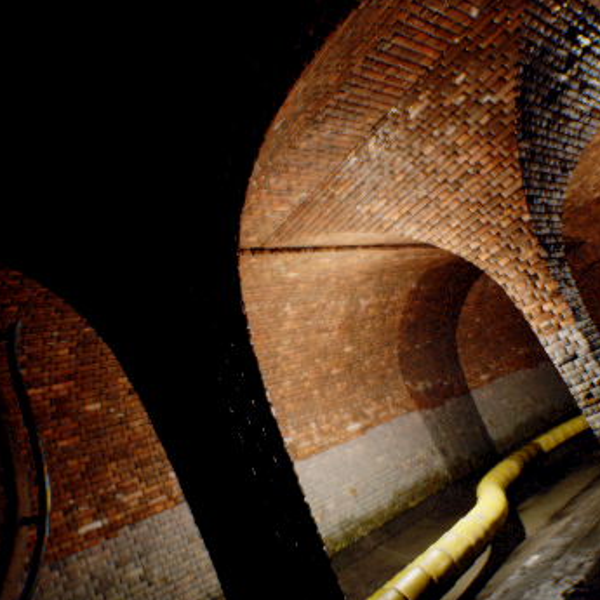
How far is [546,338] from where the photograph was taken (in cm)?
649

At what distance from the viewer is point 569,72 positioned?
6037mm

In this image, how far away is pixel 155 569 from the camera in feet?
23.4

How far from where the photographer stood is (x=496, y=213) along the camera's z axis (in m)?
6.49

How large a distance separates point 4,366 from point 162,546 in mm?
3081

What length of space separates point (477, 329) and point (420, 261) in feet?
15.4

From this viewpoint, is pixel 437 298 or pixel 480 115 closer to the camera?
pixel 480 115

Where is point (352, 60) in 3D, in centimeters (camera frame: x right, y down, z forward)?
(44, -195, 471)

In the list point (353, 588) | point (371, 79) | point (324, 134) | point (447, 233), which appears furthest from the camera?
point (353, 588)

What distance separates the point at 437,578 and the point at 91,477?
452 centimetres

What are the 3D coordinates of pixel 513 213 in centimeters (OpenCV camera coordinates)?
(248, -99, 640)

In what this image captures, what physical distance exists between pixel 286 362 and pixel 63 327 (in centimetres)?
395

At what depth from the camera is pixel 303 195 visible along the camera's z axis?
6.53 m

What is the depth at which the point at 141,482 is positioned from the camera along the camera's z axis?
7.56 meters

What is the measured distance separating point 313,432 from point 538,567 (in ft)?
18.5

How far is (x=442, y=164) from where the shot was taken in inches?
248

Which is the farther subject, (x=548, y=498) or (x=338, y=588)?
(x=548, y=498)

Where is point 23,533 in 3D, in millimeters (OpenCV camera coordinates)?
(-2719, 2309, 5475)

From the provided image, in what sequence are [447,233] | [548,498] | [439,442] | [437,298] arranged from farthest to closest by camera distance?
[437,298] → [439,442] → [548,498] → [447,233]

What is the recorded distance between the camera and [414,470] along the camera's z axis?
10753 mm

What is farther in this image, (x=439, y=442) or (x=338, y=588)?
(x=439, y=442)

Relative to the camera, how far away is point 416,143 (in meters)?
6.10

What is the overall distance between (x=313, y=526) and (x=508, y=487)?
9251mm
